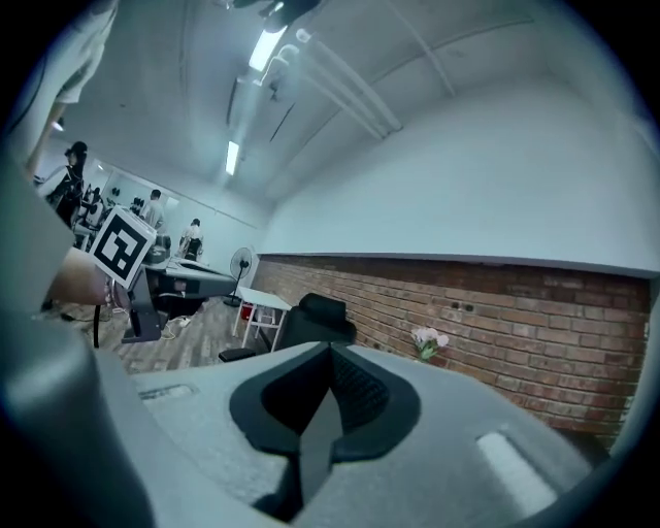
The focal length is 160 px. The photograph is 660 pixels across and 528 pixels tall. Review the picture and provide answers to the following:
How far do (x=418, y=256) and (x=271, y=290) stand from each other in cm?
246.3

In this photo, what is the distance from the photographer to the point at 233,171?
306.4 cm

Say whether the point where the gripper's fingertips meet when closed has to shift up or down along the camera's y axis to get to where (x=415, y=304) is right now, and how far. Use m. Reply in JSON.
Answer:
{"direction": "down", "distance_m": 0.192}

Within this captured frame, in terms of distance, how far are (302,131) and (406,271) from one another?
2.478 m

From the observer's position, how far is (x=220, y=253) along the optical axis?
3.429 m

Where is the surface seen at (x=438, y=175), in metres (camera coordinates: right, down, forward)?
(0.691, -0.563, 0.805)

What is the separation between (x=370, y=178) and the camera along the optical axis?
1340 millimetres

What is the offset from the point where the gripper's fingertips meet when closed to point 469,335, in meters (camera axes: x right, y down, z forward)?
(0.669, 0.295, 0.449)

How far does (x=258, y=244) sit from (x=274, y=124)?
118.20 inches

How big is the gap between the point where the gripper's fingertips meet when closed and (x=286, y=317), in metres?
1.797

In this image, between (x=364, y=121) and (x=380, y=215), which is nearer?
(x=380, y=215)

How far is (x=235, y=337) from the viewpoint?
1.896 meters

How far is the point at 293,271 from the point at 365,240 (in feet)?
4.536

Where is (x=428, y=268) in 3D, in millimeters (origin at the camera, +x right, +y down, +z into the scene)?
(581, 33, 842)

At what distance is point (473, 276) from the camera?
2.070 feet

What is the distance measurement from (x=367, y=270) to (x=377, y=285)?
16.4 centimetres

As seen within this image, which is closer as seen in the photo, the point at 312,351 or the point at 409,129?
the point at 312,351

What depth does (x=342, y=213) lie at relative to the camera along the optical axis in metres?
1.496

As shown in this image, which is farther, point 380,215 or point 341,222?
point 341,222

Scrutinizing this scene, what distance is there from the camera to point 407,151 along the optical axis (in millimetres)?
1079

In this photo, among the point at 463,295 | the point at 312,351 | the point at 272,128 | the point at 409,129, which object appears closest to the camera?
the point at 312,351

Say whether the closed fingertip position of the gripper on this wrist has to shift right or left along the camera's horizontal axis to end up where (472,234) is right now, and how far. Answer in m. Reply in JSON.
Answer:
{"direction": "right", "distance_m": 0.680}

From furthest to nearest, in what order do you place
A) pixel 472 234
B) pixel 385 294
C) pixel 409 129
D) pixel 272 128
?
pixel 272 128
pixel 409 129
pixel 385 294
pixel 472 234

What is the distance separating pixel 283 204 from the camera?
3677 mm

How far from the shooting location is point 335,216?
1587 millimetres

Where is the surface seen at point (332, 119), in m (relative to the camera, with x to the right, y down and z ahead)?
(0.014, -1.919, 1.625)

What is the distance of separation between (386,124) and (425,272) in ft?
5.133
